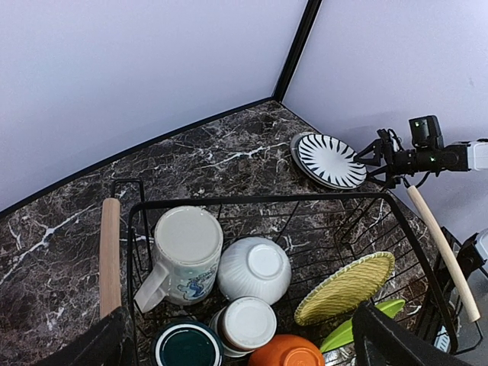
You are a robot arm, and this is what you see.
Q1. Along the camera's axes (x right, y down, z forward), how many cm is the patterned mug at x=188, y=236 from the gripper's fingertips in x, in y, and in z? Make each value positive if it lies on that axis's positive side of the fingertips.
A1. -5.4, 0.2, 17.8

